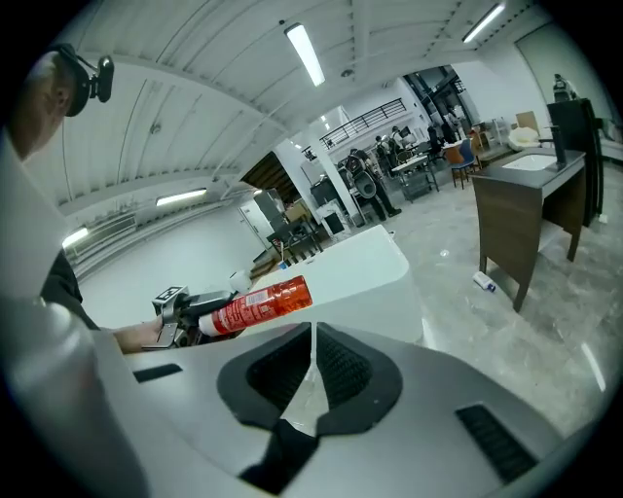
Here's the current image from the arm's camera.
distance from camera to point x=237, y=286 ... 3616 millimeters.
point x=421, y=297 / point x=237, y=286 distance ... 3958 millimeters.
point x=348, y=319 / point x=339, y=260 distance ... 442 millimeters.
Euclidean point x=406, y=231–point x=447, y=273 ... 1039 millimeters.
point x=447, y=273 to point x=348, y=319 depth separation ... 236 millimeters.
